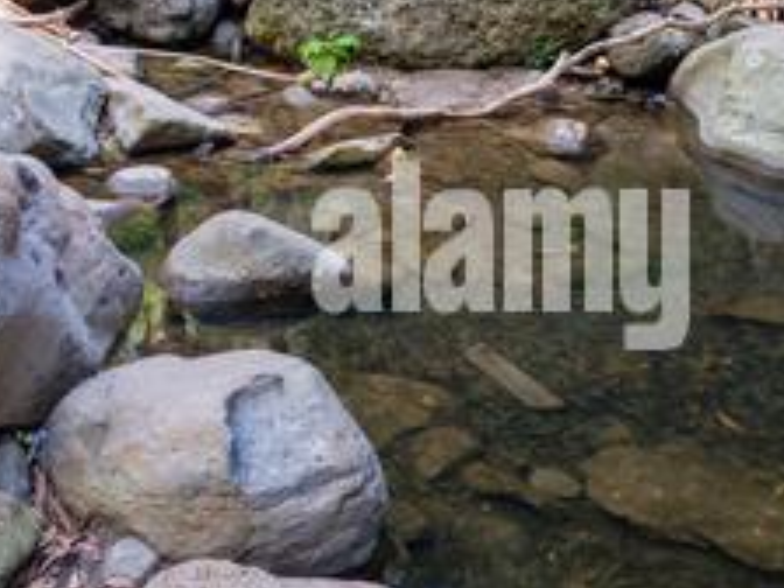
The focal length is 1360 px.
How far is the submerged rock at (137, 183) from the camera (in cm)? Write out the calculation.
Edge pixels: (108, 176), (177, 191)
Physical size ≈ 21.8 cm
Apparent size = √((177 - 108)² + (191 - 176)²) = 71 px
Distance = focal length · physical size / apparent size = 1360 · 21.8 / 71 = 417.6 cm
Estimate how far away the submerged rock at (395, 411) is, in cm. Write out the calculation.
Edge pixels: (343, 397), (450, 397)
Physical size ≈ 24.4 cm
Apparent size = 450 - 343 = 107 px
Distance = focal length · physical size / apparent size = 1360 · 24.4 / 107 = 310.1 cm
